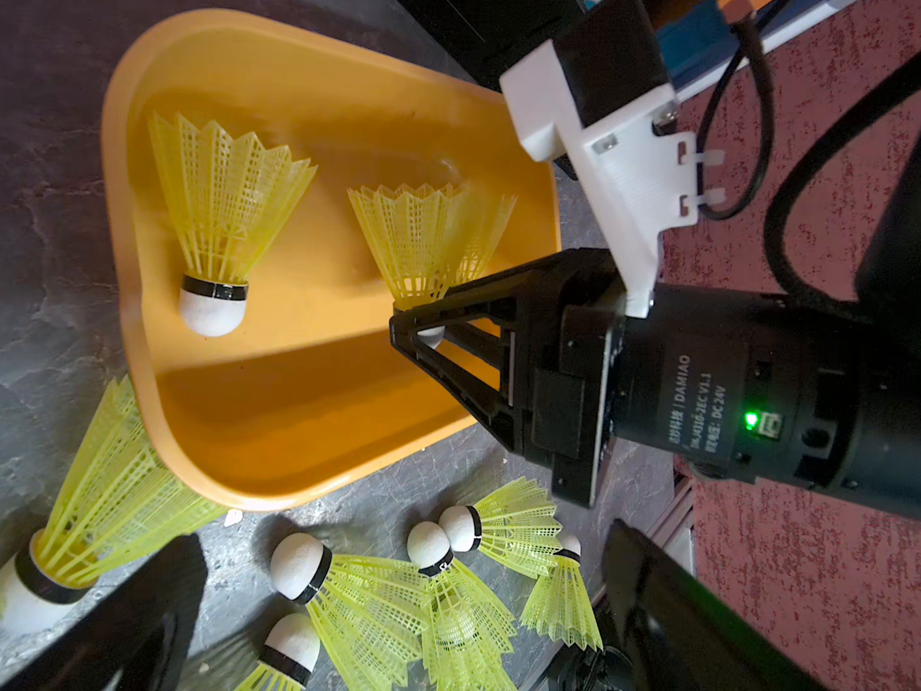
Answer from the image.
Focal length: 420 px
To point right at the shuttlecock seen at (234,187), I need to shift 2.5 in left and 2.3 in up.
The remaining forward travel before the fingers are even with the shuttlecock seen at (234,187) is 3.8 in.
